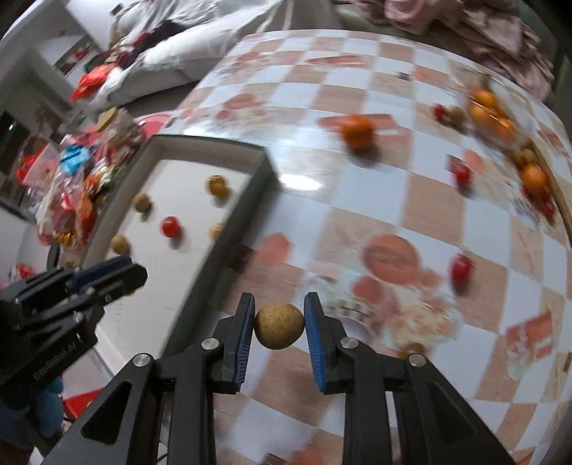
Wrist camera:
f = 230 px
Of the brown longan @ (279,326) and the checked tablecloth @ (426,196), which is a longer way from the camera? -> checked tablecloth
How far is the tray @ (261,174) from me, looking through this camera? (Unit: inches) -> 8.5
How far is the tray @ (261,174) to the checked tablecloth @ (426,196)? (Unit: inches) -> 6.4
Tell me the distance from the viewpoint to pixel (247,192). (Unit: inches) -> 8.0
Give the depth of pixel (428,317) relative to the camera. (Unit: inches) -> 6.1
Find the distance between pixel (360,95) and the camera. (Unit: inches) -> 10.1
Compute the depth of pixel (135,236) in camera coordinates. (Unit: inches) -> 10.0
what is distance of pixel (469,196) to the camera
(Unit: inches) -> 7.0
